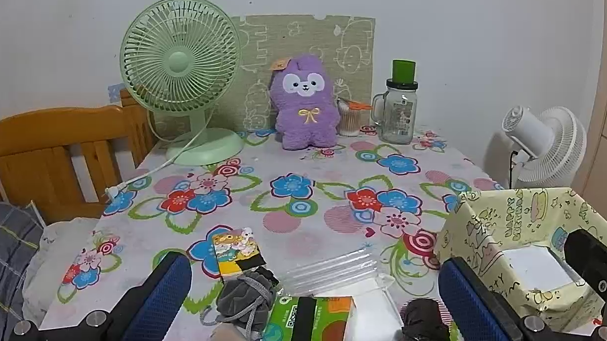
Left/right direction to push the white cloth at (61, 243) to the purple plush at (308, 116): right.
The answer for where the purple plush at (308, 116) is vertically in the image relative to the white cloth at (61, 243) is up.
